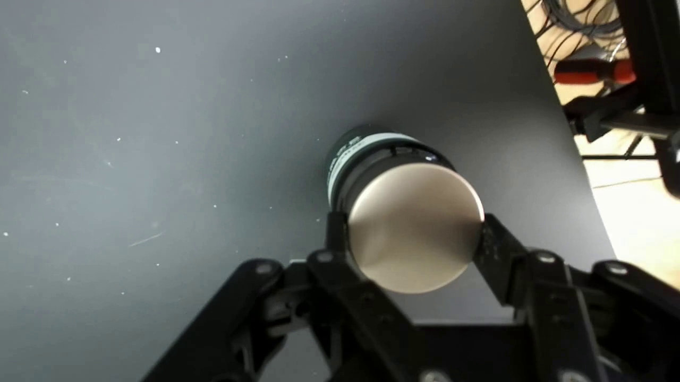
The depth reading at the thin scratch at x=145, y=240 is 26 cm.
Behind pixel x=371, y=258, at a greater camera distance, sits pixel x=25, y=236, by 9 cm.
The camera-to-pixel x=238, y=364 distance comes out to 8 cm.
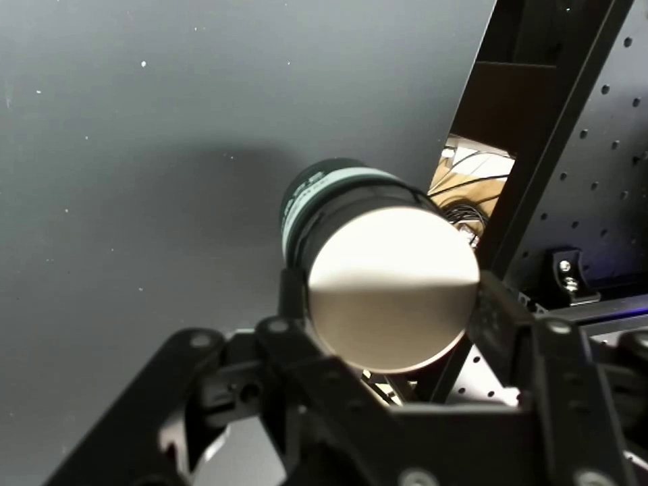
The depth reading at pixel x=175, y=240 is 33 cm.
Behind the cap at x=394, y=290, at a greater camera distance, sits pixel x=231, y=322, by 20 cm.
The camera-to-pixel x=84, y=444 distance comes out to 8 cm.
